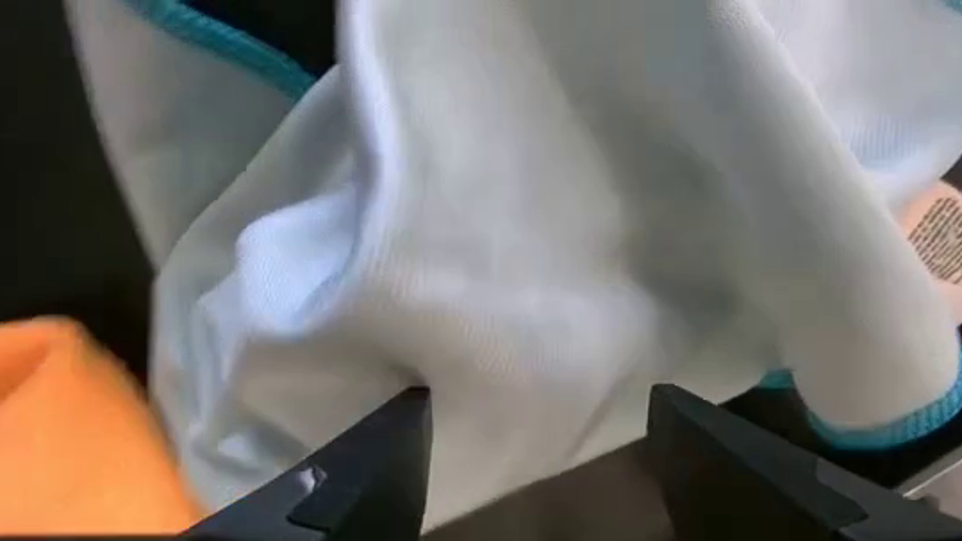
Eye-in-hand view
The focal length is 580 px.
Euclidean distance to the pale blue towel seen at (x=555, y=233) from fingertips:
3.7 cm
